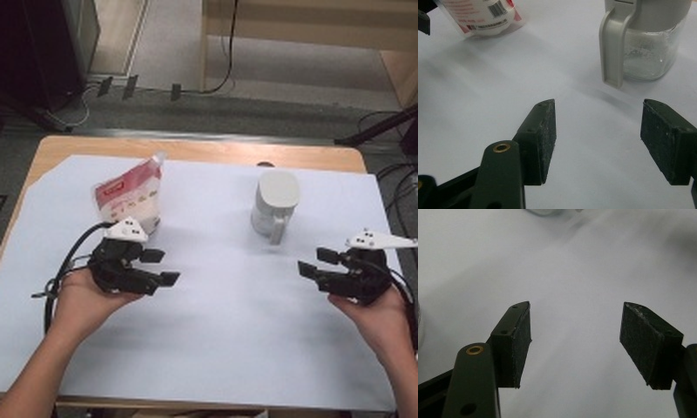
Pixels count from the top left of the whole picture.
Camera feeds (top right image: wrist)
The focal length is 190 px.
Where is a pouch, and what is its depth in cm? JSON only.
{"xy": [480, 13], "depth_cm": 29.1}
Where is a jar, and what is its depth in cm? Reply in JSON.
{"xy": [646, 43], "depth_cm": 18.6}
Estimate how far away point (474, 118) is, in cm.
24.0
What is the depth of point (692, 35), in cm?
25.4
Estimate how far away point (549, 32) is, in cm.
32.1
